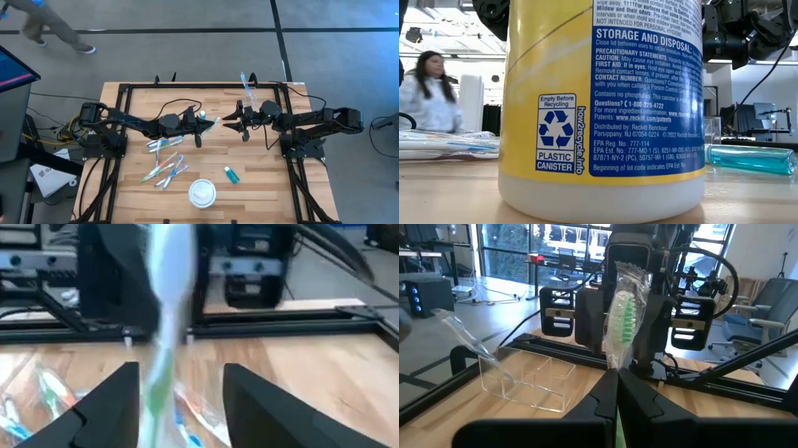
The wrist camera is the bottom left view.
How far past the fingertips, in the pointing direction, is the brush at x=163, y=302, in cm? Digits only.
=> 3.2
